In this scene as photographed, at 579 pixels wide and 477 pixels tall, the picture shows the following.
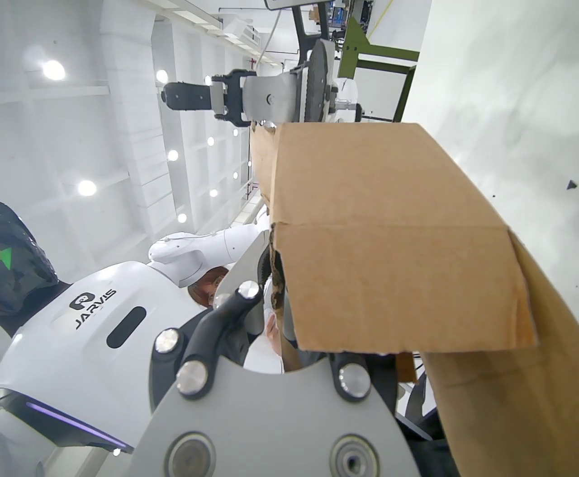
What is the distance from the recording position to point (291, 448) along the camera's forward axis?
4.3cm

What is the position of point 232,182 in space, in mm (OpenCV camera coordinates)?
(-1502, -1232, 5960)

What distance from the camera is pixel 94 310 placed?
291mm

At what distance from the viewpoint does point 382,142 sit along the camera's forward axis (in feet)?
0.297

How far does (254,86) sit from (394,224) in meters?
0.190

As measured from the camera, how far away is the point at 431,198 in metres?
0.069

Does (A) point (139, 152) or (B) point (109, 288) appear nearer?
(B) point (109, 288)

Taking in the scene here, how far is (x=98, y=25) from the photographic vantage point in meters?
2.792

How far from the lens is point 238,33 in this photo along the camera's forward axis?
3.822m

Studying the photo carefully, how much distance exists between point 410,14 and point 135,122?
4.065 metres

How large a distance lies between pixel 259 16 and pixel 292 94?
197.86 inches

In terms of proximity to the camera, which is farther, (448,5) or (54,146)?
(54,146)

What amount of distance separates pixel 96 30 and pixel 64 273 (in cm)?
365.0

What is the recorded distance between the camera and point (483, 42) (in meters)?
0.246

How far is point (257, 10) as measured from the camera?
11.708ft

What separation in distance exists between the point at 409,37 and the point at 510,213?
2.384 meters

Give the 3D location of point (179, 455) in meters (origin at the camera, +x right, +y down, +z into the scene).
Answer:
(-0.024, 0.050, 0.042)

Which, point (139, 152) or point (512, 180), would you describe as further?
point (139, 152)

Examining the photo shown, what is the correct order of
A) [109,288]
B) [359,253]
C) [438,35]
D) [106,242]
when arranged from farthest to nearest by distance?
[106,242] → [438,35] → [109,288] → [359,253]

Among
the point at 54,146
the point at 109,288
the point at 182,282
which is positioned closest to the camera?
the point at 109,288

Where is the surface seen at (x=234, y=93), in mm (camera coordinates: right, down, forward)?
(-48, -123, 195)

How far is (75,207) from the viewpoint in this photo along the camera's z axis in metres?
3.084

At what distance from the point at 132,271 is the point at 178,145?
14.876ft
